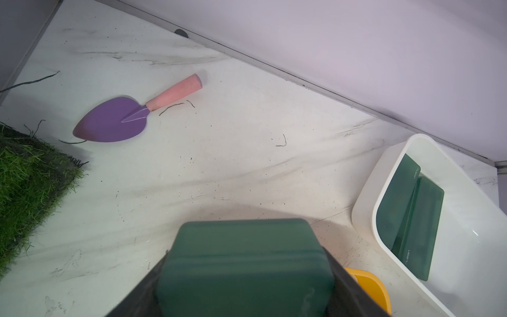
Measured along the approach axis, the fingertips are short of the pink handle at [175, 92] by 264 mm.
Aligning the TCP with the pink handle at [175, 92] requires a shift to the left.
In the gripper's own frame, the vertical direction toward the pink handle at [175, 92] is up.
